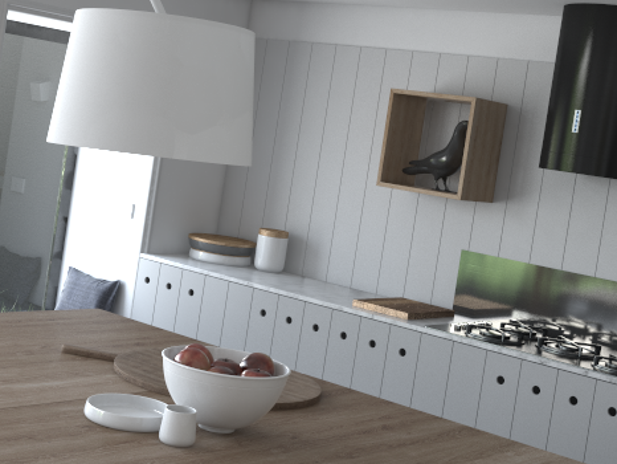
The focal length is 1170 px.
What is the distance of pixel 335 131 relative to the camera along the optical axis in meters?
5.93

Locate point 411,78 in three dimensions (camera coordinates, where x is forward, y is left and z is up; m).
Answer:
(5.67, -0.49, 0.74)

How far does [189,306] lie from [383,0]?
1744 millimetres

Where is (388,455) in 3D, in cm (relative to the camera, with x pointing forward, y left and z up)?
(287, -19, -53)

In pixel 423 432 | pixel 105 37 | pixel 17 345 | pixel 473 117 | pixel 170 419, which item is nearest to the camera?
pixel 105 37

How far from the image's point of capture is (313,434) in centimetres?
295

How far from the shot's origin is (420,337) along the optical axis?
495 cm

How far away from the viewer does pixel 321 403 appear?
329cm

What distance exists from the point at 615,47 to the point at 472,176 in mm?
881

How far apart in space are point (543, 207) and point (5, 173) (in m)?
2.67

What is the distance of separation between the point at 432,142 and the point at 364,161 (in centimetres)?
39

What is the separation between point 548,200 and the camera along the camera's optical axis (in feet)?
17.2

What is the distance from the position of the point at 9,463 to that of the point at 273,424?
0.82 m

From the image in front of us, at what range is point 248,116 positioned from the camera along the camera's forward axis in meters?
2.48

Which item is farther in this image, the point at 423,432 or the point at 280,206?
the point at 280,206

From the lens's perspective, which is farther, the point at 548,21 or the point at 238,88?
the point at 548,21

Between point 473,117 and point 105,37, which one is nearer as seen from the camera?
point 105,37

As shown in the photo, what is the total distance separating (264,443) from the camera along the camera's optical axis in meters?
2.79

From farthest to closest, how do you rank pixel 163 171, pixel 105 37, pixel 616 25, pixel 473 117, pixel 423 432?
pixel 163 171
pixel 473 117
pixel 616 25
pixel 423 432
pixel 105 37

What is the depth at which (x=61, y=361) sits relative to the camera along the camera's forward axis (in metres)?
3.29

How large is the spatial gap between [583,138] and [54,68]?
2802 mm

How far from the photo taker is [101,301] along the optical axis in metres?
5.97

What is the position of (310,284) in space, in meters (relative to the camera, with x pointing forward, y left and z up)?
(5.76, -0.01, -0.25)
